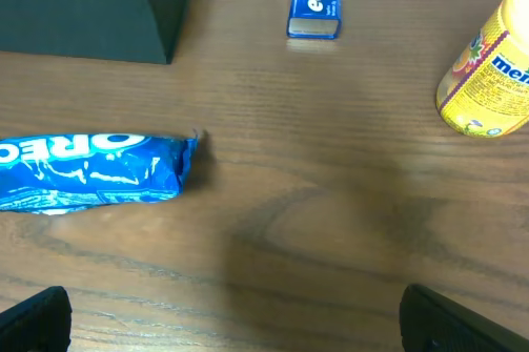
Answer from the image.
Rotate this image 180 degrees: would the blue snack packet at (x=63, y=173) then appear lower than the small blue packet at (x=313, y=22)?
no
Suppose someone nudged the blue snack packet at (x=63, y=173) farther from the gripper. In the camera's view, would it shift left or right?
left
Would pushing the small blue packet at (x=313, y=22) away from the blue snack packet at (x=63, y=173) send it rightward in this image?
yes
